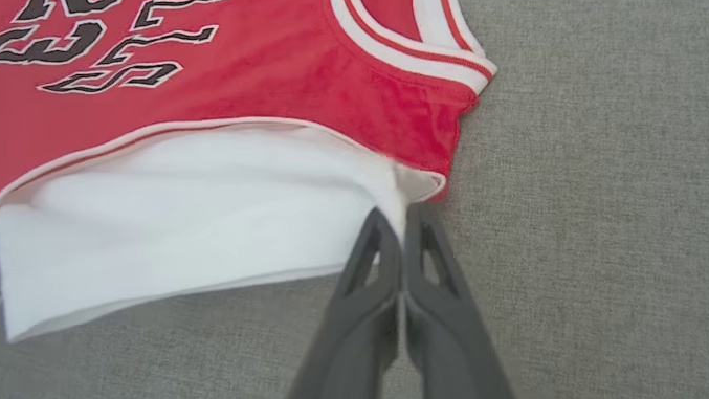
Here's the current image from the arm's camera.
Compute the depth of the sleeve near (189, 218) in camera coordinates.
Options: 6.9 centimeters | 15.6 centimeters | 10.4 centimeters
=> 15.6 centimeters
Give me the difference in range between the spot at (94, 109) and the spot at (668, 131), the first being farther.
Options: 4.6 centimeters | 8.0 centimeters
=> 8.0 centimeters
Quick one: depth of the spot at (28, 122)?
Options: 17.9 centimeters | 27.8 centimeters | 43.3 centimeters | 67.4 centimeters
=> 27.8 centimeters
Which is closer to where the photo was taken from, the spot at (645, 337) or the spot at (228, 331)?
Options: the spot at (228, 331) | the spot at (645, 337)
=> the spot at (645, 337)
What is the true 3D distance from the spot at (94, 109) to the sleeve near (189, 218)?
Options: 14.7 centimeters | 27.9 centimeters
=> 14.7 centimeters
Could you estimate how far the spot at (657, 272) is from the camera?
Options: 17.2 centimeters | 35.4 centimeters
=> 17.2 centimeters
